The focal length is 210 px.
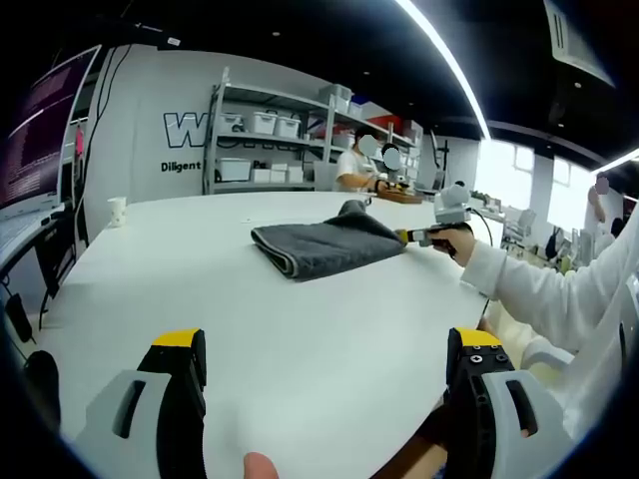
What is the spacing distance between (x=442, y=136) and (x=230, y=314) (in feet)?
23.30

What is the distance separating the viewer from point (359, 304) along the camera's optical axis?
0.27 metres

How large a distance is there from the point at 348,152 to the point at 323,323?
185.7 cm

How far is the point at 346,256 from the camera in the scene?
35.7 centimetres

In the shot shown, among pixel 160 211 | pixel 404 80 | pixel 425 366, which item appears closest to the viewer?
pixel 425 366

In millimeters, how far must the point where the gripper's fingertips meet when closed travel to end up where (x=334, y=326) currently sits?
109

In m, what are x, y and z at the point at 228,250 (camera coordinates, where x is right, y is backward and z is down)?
(-0.185, -0.382, 0.023)

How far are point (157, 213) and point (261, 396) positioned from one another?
30.28 inches

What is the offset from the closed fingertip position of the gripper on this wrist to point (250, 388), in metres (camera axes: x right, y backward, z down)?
(-0.056, -0.007, 0.070)

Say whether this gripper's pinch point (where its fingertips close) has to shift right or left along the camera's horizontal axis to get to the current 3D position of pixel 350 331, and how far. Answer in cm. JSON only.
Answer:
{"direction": "right", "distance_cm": 3.3}

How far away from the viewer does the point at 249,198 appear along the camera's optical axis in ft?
3.26

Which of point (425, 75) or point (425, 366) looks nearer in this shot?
point (425, 366)

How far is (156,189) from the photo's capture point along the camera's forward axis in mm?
1918

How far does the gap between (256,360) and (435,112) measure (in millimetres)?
5673

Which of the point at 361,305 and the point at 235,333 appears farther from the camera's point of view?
the point at 361,305

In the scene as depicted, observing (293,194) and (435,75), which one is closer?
(293,194)

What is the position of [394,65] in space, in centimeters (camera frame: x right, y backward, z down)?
(115.9, -239.8, -281.3)

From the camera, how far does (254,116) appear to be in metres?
1.93

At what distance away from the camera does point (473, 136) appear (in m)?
4.31

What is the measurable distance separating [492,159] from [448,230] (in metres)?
6.28

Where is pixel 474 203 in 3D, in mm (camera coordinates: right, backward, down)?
(2693, -3012, -644)

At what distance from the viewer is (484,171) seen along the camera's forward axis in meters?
4.42

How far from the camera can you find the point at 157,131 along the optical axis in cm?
167.9

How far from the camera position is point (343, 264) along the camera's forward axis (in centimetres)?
35.4

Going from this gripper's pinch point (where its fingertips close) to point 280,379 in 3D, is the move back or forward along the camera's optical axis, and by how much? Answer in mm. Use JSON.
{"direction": "forward", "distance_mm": 22}

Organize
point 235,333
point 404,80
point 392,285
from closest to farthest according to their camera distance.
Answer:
point 235,333, point 392,285, point 404,80

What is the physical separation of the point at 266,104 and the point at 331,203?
93.21 inches
